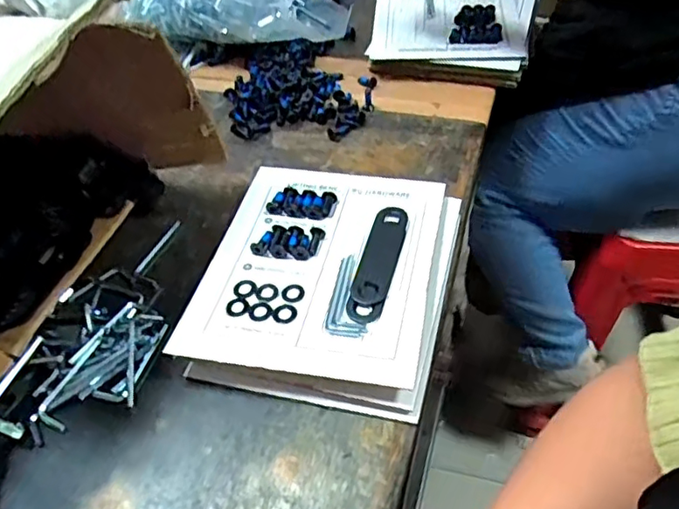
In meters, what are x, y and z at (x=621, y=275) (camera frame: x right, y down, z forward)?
(0.434, 0.032, 0.868)

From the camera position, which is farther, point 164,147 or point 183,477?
point 164,147

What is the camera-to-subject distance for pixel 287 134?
68.1 cm

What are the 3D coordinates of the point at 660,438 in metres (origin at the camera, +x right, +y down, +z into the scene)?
(0.155, 0.089, 0.271)

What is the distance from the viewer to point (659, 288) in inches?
33.75

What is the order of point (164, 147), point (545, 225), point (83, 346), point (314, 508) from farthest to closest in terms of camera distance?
point (545, 225), point (164, 147), point (83, 346), point (314, 508)

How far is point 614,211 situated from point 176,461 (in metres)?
0.659

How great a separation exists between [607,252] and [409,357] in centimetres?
55.2

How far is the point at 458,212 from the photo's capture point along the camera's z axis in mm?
567

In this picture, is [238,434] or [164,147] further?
[164,147]

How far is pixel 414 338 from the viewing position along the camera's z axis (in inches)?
17.49

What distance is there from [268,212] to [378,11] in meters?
0.416

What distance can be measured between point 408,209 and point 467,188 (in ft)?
0.298

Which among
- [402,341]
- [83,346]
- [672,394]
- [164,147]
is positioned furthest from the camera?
[164,147]

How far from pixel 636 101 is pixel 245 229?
0.496 metres

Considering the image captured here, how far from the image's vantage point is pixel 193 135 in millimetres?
585

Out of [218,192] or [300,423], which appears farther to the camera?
[218,192]

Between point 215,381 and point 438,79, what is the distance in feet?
1.545

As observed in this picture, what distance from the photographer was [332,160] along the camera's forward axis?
0.652 m

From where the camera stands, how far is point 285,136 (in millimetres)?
681

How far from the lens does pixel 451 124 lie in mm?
670

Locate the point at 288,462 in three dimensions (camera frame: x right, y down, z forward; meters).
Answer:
(-0.037, 0.152, 0.427)

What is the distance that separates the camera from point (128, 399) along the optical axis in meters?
0.473
